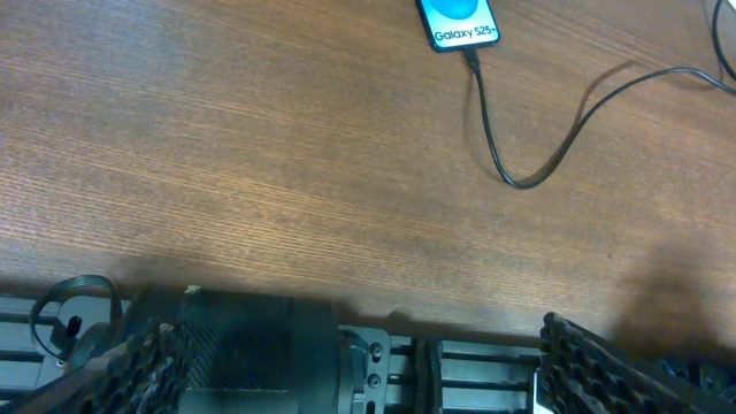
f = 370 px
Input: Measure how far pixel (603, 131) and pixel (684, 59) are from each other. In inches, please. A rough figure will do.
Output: It's about 7 inches.
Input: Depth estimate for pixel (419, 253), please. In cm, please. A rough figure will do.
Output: It's 31 centimeters away.
